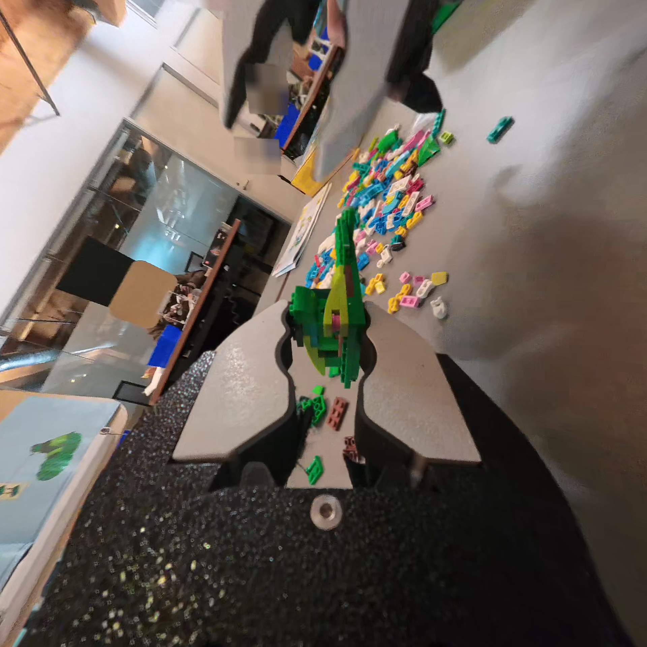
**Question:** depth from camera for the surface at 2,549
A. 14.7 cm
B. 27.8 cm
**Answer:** B.

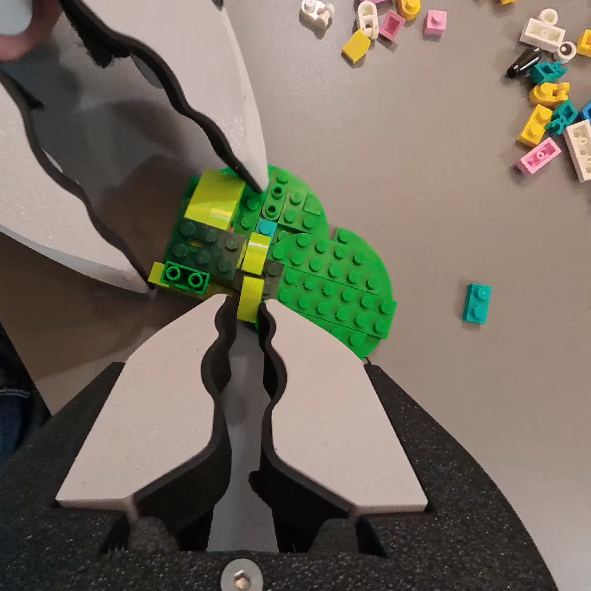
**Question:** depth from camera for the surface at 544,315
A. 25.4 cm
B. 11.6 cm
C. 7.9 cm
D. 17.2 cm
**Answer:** D.

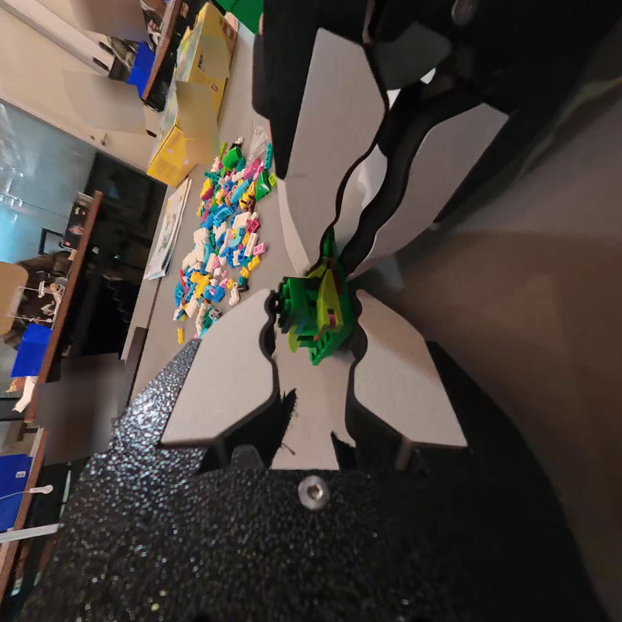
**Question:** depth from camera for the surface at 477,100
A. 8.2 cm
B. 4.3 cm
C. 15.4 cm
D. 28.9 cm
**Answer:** A.

